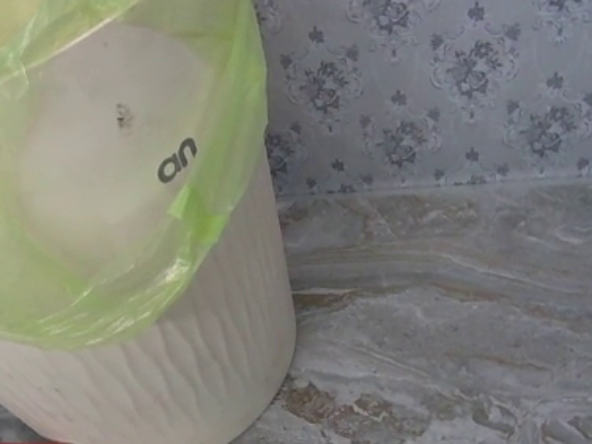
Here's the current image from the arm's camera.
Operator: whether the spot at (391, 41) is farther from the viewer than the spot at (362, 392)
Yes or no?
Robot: yes
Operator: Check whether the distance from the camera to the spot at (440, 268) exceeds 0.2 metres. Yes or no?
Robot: yes
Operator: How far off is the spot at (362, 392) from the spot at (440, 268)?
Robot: 0.125 metres
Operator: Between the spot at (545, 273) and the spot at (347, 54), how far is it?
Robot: 0.224 metres
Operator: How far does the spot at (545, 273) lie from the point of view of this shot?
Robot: 0.470 metres
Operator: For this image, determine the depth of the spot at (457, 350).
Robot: 0.435 metres
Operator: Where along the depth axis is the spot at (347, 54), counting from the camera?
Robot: 0.500 metres
